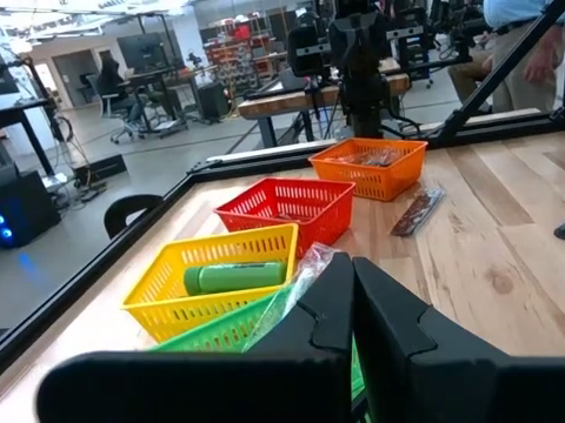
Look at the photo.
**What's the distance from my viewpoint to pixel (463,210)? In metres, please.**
0.499

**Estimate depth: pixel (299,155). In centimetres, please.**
89.1

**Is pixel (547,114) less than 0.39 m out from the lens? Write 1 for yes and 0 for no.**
0

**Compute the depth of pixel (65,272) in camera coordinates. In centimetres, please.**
287.6

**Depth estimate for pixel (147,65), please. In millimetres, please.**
4747

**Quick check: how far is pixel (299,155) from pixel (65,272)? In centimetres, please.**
261.4

